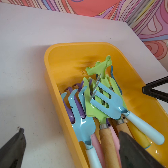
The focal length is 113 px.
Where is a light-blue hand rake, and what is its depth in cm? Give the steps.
Location: (109, 101)
Endpoints: (92, 90), (163, 142)
Apparent size = sqrt((163 - 92)^2 + (142 - 90)^2) = 88 px
True size ≈ 18.6 cm
Distance from the camera = focal length * true size / apparent size = 113 * 18.6 / 88 = 23.9 cm
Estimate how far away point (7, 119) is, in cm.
19.9
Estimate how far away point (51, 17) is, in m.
0.424
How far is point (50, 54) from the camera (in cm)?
23.9
